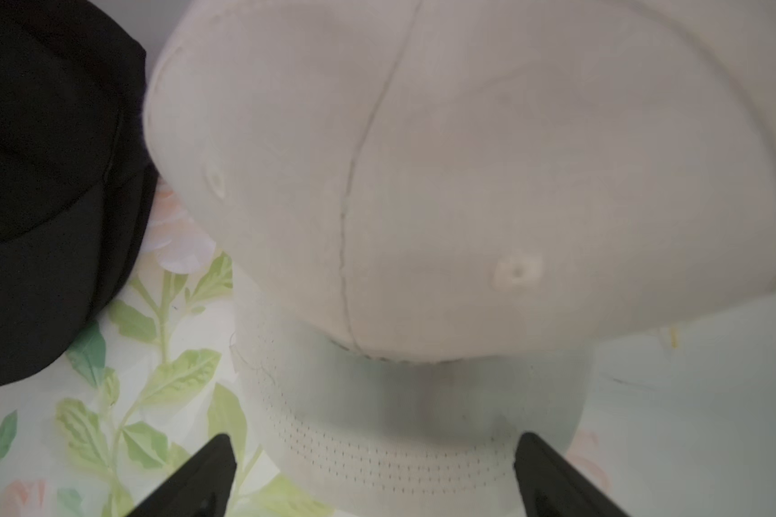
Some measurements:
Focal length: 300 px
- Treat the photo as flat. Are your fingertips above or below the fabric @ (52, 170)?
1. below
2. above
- 1
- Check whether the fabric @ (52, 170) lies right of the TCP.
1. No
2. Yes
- 1
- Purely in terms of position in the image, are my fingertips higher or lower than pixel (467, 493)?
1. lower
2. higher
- 2
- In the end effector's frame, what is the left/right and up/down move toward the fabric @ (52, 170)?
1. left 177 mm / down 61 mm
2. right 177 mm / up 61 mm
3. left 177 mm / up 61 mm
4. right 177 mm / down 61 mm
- 3
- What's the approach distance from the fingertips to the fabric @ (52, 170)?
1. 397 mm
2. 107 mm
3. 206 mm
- 2
